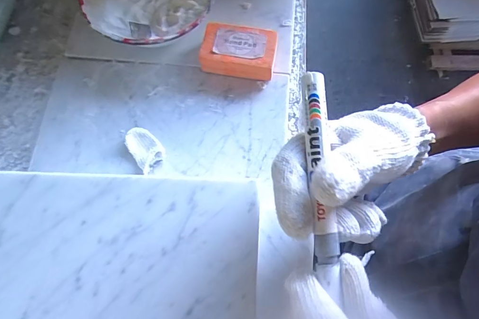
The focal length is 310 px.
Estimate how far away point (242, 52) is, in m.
0.399
